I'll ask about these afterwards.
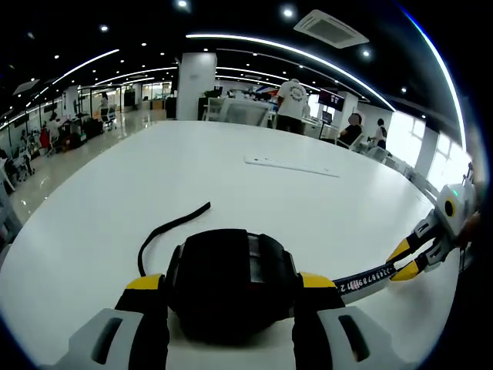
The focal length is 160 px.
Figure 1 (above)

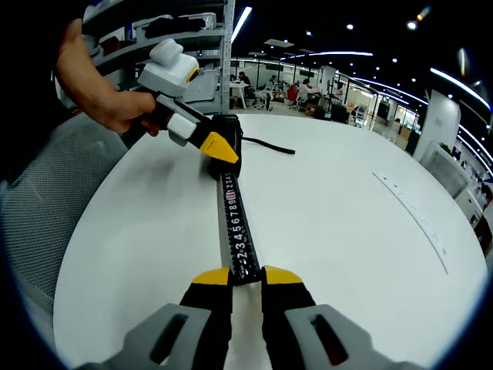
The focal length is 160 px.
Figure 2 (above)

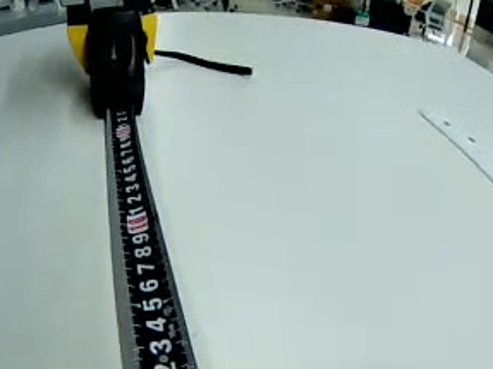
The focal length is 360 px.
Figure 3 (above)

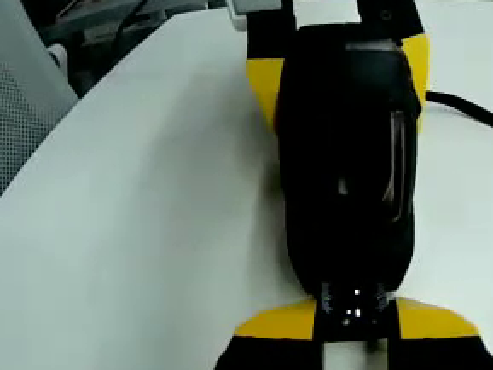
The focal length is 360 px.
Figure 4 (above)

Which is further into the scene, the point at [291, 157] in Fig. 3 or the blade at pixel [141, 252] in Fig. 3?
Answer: The farther one is the point at [291, 157] in Fig. 3.
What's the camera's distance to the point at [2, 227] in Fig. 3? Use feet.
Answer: It's roughly 0.6ft from the lens.
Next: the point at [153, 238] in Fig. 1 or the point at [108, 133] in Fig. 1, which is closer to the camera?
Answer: The point at [153, 238] in Fig. 1 is nearer.
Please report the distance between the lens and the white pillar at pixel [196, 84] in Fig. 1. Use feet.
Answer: I'd say 14.1ft.
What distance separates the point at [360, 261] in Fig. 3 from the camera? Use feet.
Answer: 0.6ft, roughly.
